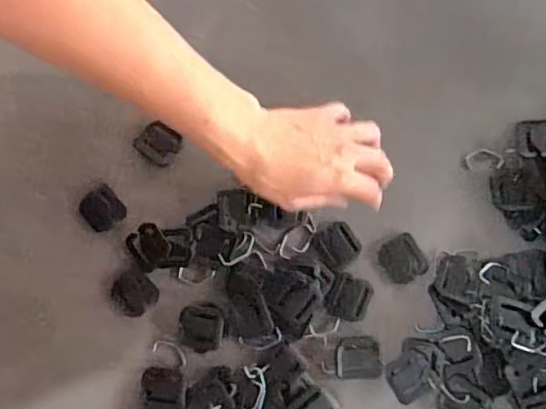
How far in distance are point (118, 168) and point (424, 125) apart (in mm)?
290

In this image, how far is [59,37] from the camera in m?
0.30

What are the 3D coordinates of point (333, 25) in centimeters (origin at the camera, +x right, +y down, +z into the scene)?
(6.1, -18.0, 57.1)

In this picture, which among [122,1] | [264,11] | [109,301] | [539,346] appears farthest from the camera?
[264,11]

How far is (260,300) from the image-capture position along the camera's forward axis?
19.56 inches

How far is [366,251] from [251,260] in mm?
103

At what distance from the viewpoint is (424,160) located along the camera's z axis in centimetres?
52.2

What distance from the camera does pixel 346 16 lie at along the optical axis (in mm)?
570

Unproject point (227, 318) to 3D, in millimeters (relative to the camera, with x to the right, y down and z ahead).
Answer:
(-40, 100, 495)

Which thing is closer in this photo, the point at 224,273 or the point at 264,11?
the point at 224,273

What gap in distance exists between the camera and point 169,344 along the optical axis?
0.50 metres

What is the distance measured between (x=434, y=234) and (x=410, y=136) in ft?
0.31

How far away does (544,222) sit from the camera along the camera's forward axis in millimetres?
490

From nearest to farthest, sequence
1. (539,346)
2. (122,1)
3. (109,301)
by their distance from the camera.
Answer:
1. (122,1)
2. (539,346)
3. (109,301)

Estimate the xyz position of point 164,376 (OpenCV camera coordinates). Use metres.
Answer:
(-0.094, 0.149, 0.491)

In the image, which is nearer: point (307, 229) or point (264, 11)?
point (307, 229)

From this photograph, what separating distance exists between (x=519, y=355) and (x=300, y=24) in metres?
0.37

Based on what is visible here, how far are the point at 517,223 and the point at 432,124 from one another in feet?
0.38

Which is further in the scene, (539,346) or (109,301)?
(109,301)

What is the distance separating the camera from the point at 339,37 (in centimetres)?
57.1

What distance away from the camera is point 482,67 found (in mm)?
541

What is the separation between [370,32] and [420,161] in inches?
5.72

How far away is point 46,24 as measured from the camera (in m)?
0.29
